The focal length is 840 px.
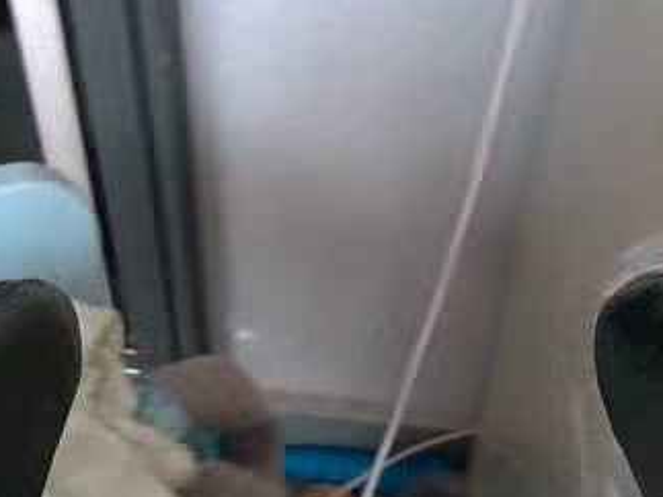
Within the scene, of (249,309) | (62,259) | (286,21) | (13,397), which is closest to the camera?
(13,397)

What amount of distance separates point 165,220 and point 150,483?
580mm

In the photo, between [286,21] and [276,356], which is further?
[276,356]

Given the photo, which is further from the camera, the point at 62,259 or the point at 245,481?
the point at 62,259

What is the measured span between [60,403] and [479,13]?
0.638 metres

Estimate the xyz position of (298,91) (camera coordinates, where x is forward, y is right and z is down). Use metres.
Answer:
(0.745, -0.030, -0.139)

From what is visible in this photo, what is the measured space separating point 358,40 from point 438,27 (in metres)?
0.068

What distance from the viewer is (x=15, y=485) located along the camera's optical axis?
0.081 meters

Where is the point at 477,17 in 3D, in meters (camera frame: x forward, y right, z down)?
(0.683, 0.117, -0.186)

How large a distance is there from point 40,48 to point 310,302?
1.212ft

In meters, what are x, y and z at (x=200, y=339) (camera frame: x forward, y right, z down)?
(0.888, -0.143, 0.099)

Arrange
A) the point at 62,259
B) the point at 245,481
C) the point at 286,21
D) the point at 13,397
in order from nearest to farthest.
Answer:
the point at 13,397 < the point at 245,481 < the point at 62,259 < the point at 286,21

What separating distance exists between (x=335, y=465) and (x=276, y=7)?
20.07 inches

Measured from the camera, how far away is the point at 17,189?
371mm

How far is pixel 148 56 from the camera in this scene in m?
0.693

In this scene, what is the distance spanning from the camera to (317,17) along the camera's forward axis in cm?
70.4

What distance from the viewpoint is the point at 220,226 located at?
836 mm

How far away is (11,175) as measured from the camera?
37.5cm

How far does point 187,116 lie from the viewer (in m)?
0.763

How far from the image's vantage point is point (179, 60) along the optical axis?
0.720 m

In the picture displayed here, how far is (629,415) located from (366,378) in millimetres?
833

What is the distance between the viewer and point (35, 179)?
376 millimetres

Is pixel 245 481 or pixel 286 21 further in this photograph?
pixel 286 21
